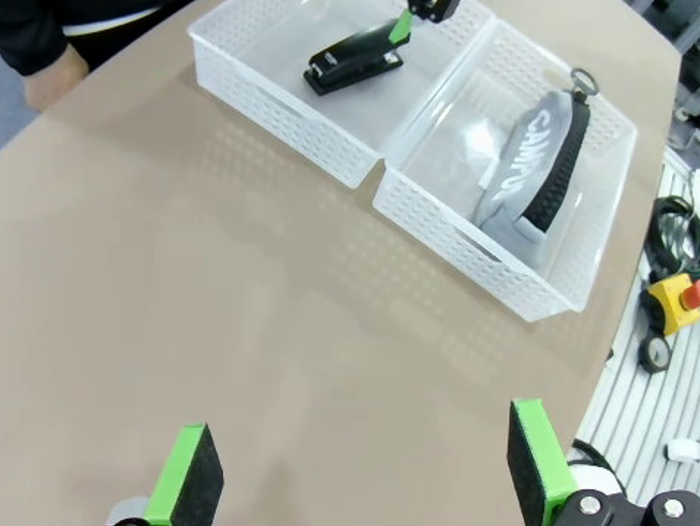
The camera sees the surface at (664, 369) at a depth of 68.0 centimeters.
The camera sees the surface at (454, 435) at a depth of 43.6 centimeters.
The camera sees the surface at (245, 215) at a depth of 46.1 centimeters.
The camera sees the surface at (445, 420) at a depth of 43.9 centimeters.
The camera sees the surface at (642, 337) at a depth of 71.6 centimeters.
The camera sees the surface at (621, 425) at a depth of 65.0 centimeters.
